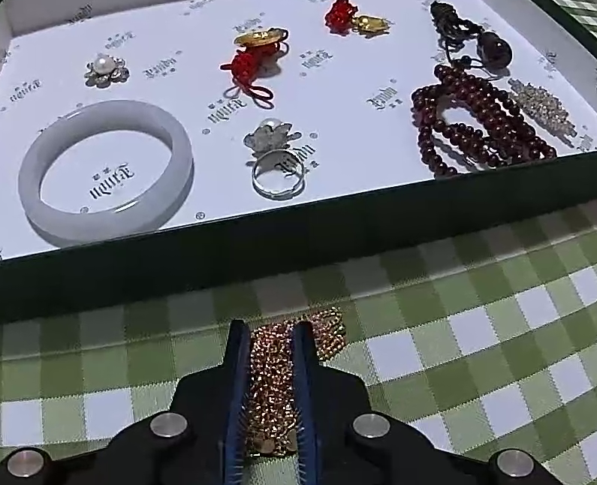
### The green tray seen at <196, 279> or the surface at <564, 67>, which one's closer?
That would be the green tray seen at <196, 279>.

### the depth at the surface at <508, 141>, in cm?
It's about 18.4 cm away.

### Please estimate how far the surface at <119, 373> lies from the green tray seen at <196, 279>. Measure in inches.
Estimated: 1.5 in.

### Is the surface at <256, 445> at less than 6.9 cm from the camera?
no

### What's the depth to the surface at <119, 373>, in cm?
That's 12.6 cm.

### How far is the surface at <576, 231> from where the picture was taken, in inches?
Maybe 6.7 in.

